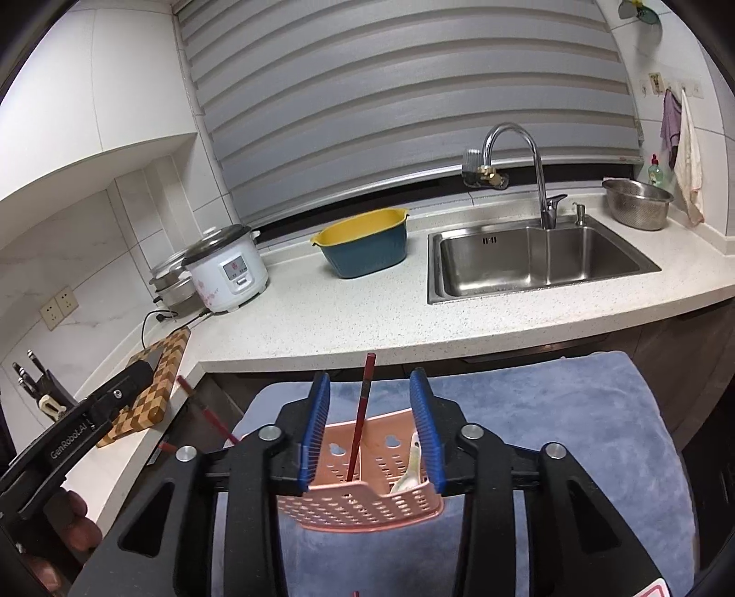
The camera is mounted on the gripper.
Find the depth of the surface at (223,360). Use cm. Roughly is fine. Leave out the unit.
60

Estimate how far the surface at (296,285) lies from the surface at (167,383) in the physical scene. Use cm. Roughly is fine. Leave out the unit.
47

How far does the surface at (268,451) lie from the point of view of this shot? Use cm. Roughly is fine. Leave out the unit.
7

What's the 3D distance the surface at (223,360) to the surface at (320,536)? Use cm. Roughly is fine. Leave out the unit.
46

